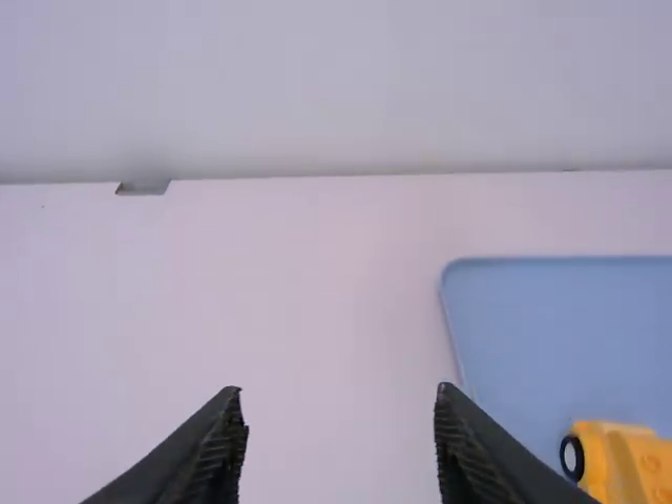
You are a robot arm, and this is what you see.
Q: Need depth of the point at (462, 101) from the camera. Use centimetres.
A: Around 51.2 centimetres.
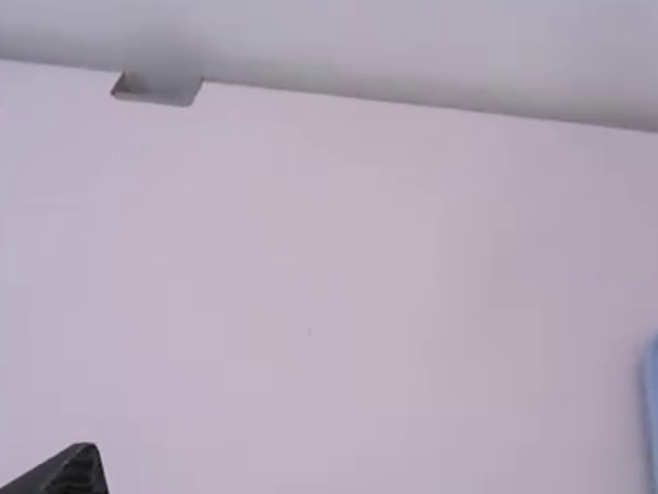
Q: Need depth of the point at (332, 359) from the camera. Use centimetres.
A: Around 36.4 centimetres.
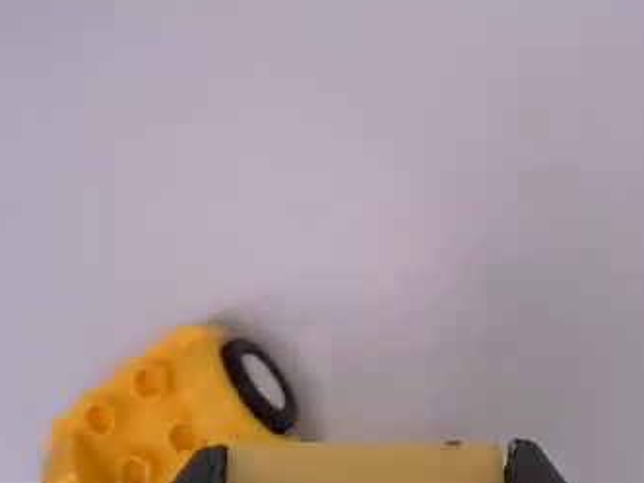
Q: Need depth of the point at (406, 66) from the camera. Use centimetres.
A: Around 19.7 centimetres.
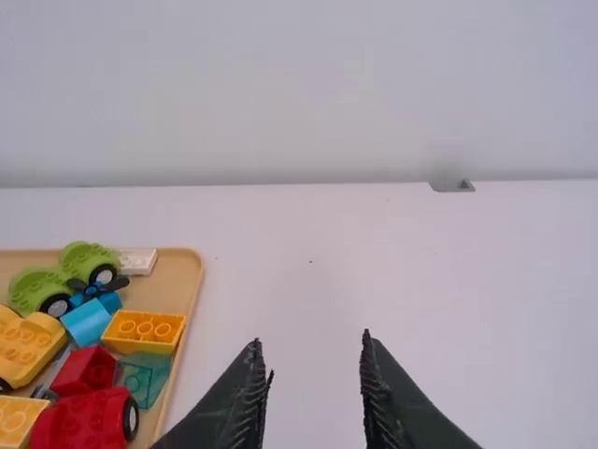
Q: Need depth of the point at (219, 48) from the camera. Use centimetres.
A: Around 46.8 centimetres.
